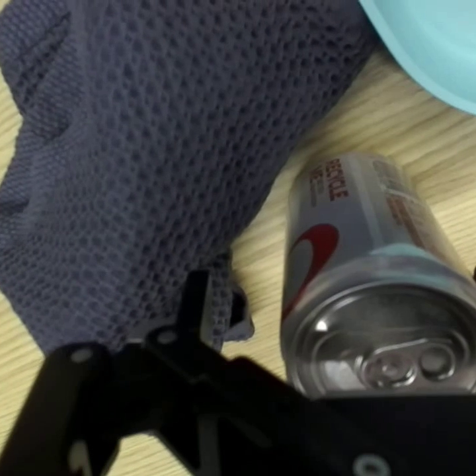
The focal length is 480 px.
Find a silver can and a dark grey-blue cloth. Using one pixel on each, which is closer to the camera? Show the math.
Silver can: pixel (389, 331), depth ≈ 12.2 cm
Dark grey-blue cloth: pixel (174, 90), depth ≈ 15.0 cm
Depths: 12.2 < 15.0
Answer: silver can
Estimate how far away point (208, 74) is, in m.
0.153
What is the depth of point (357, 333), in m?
0.124
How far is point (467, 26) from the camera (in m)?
0.179
